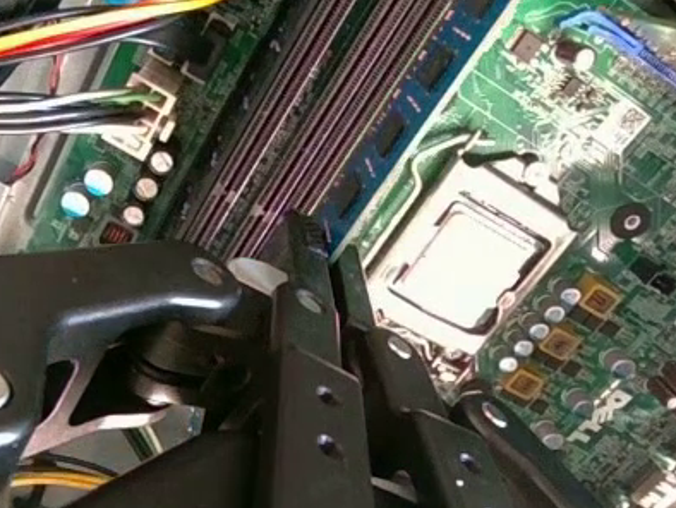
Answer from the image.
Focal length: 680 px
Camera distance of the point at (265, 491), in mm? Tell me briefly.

Relative to the camera, the point at (265, 491) sits at a depth of 73 millimetres.

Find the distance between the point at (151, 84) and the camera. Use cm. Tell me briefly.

The camera sees the point at (151, 84) at a depth of 16.0 centimetres.

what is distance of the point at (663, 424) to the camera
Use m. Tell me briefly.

The point at (663, 424) appears at a camera distance of 0.255 metres.

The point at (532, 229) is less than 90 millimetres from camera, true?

No

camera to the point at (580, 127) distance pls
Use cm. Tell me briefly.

The camera sees the point at (580, 127) at a depth of 20.2 centimetres.

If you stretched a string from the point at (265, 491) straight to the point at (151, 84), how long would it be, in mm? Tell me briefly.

The estimated distance from the point at (151, 84) to the point at (265, 491) is 115 millimetres.

